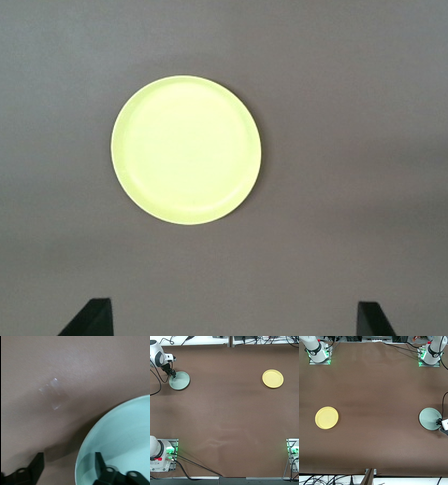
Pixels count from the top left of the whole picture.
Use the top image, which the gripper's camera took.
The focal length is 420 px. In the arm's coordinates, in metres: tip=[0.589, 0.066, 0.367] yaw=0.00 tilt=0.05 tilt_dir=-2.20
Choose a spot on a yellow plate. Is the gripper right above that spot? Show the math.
Yellow plate: at (187, 150)
Going straight down, the gripper lands at: (265, 159)
Gap right in the image ≈ -0.098 m
Gap up in the image ≈ 0.013 m
Image right, in the arm's axes = (cos(yaw), sin(yaw)) = (cos(0.00), sin(0.00)) = (1.000, 0.000)
Image up, in the arm's axes = (-sin(yaw), cos(yaw)) = (0.000, 1.000)
Move = gap right × image right + gap up × image up = -0.098 × (1.000, 0.000) + 0.013 × (0.000, 1.000) = (-0.098, 0.013) m
Goal = tip + move = (0.589, 0.066) + (-0.098, 0.013) = (0.491, 0.079) m
Distance to move = √((-0.098)² + 0.013²) = 0.099 m
Lined up (within 0.02 m)? 0.099 ≥ 0.02, so no
